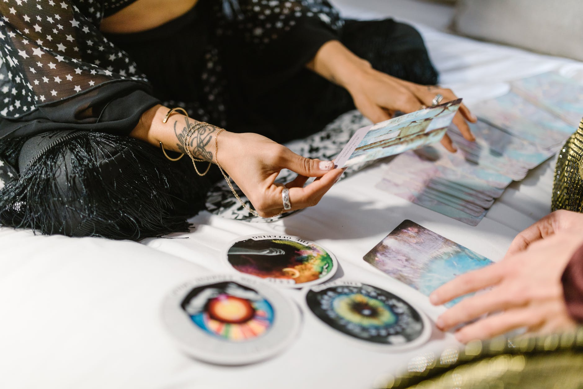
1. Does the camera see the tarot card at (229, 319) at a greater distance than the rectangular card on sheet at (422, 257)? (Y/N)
N
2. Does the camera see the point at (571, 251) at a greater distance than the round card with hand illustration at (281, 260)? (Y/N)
N
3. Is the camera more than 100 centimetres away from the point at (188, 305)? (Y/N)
N
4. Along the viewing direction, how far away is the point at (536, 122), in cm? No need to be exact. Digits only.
80
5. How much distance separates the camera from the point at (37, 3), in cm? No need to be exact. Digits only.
56
